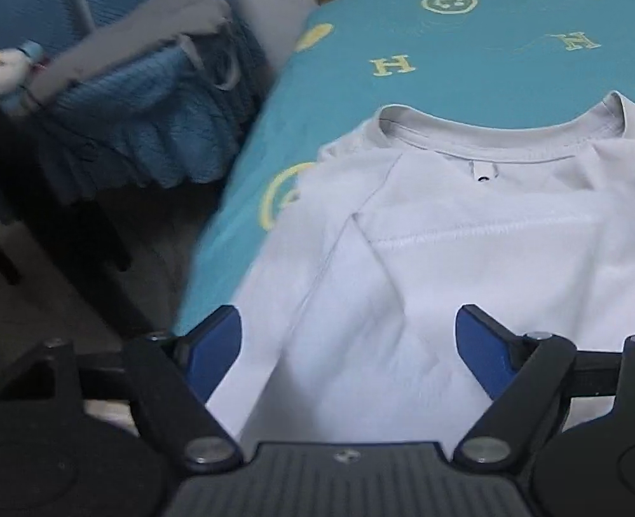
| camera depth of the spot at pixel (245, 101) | 85.4 cm |
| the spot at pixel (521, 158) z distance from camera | 28.5 cm |
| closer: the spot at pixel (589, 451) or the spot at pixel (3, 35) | the spot at pixel (589, 451) |
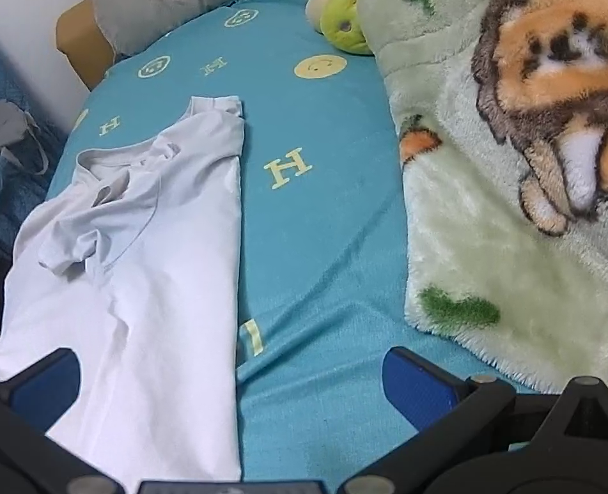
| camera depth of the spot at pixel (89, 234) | 46.0 cm |
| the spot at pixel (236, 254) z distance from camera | 39.0 cm |
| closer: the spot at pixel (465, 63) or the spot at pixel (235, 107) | the spot at pixel (465, 63) |
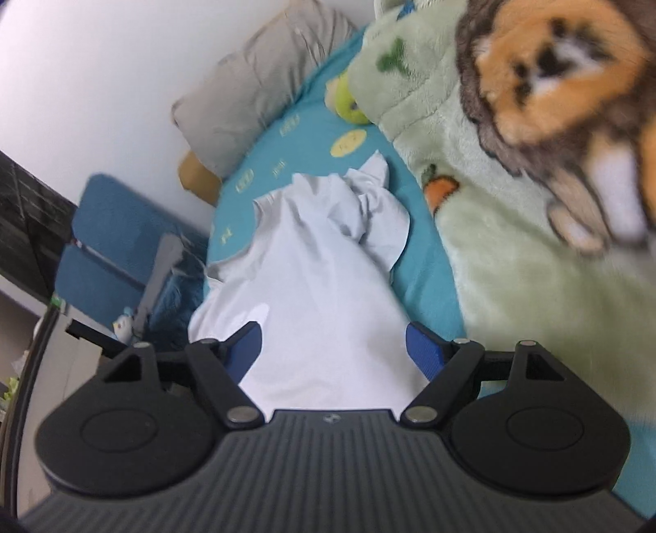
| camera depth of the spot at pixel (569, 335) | 12.7 cm |
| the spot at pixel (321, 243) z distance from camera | 34.7 cm |
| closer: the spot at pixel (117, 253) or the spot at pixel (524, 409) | the spot at pixel (524, 409) |
